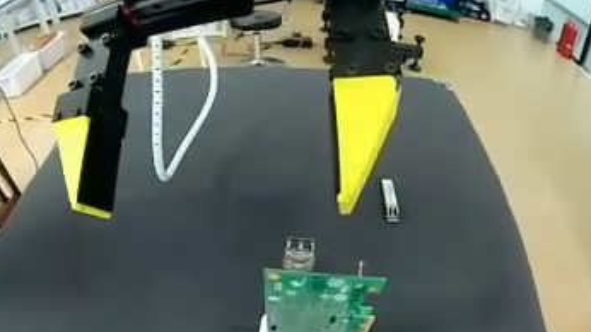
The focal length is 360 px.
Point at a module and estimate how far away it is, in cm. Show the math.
Position in the image: (318, 314)
Edges: (264, 309), (375, 318)
Size in the image = sqrt((375 - 264)^2 + (318 - 309)^2) = 111 px
Real size ≈ 7.0 cm
Distance from the camera = focal length * real size / size in the image = 360 * 7.0 / 111 = 22.7 cm
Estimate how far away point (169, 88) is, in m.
0.61
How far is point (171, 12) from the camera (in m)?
0.14
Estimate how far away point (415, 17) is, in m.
2.87
